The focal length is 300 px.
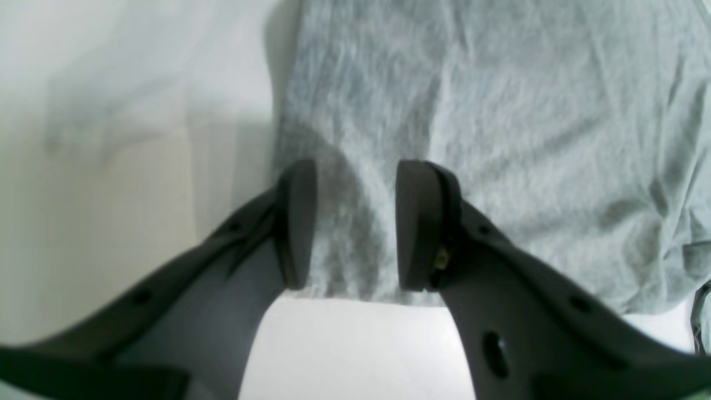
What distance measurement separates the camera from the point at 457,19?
0.563 feet

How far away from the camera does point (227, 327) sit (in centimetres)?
7.3

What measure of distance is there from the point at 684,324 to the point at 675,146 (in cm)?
14.6

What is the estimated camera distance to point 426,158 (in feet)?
0.508

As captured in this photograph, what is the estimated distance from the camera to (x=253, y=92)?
0.420ft

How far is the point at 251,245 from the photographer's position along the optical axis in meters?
0.078

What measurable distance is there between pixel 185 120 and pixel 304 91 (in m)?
0.050

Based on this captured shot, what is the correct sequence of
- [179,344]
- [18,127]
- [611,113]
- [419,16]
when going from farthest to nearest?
[611,113] > [419,16] > [18,127] > [179,344]

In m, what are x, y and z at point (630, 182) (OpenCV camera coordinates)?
(0.198, -0.015, 0.220)

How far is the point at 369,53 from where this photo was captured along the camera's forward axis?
147 mm

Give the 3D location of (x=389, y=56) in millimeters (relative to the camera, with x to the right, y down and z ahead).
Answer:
(14, -74, 151)

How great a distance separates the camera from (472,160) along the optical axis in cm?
16.7

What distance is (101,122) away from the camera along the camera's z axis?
4.26 inches

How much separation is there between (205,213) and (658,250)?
0.967ft

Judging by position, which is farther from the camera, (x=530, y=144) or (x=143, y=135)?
(x=530, y=144)

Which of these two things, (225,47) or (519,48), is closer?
(225,47)

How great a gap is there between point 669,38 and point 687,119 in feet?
0.249

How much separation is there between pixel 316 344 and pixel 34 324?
0.096 meters

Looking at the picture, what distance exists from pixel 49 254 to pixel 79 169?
30 mm

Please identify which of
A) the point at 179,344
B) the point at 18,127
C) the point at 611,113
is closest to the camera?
the point at 179,344

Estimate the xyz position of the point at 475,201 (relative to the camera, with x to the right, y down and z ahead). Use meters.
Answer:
(0.063, -0.001, 0.166)

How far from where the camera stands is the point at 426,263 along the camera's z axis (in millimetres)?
91

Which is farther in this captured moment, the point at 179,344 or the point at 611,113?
the point at 611,113
